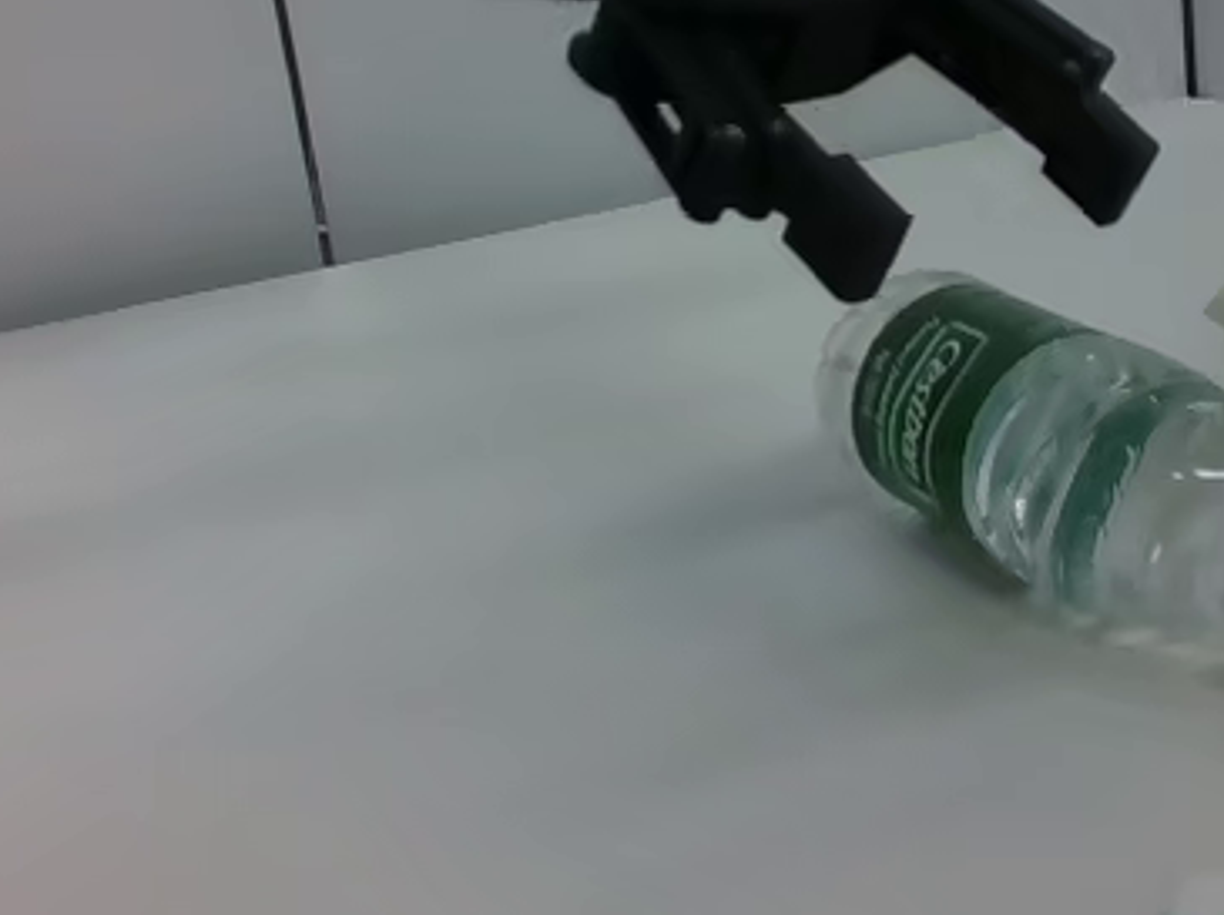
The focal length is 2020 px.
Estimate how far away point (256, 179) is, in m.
0.851
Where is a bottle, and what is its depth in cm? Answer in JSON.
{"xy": [1108, 470], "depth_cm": 43.5}
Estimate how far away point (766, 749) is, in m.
0.422
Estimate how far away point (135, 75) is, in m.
0.826
